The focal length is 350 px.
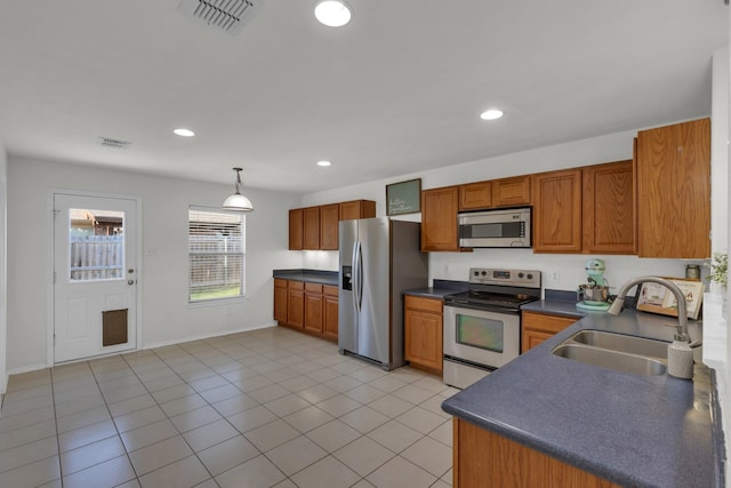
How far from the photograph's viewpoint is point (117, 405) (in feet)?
10.0

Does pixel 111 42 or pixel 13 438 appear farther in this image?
pixel 13 438

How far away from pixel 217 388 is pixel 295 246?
118 inches

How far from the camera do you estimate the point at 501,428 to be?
1.00 m

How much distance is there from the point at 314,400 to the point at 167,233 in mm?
3232

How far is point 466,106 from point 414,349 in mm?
2578

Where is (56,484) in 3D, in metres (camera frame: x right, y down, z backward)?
(-1.81, 1.41, -2.06)

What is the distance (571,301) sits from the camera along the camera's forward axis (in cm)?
323

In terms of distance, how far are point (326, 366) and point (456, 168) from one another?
275cm

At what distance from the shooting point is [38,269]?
12.8ft

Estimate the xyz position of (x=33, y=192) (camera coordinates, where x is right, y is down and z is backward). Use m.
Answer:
(-3.67, -0.57, -3.88)

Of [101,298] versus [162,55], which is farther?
[101,298]

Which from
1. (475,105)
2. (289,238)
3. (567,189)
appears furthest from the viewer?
(289,238)

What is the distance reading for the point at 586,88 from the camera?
85.2 inches

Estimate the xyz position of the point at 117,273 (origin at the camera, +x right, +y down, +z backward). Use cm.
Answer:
(-314, 38, -443)

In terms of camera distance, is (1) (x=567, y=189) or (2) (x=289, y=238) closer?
(1) (x=567, y=189)

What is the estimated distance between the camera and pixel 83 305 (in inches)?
166

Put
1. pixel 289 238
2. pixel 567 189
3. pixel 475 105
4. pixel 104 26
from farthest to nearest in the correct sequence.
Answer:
1. pixel 289 238
2. pixel 567 189
3. pixel 475 105
4. pixel 104 26

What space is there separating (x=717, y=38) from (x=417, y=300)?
9.66ft

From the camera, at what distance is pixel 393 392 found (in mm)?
3330

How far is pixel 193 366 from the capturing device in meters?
4.03

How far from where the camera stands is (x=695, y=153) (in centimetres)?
216

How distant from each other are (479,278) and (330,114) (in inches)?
93.8
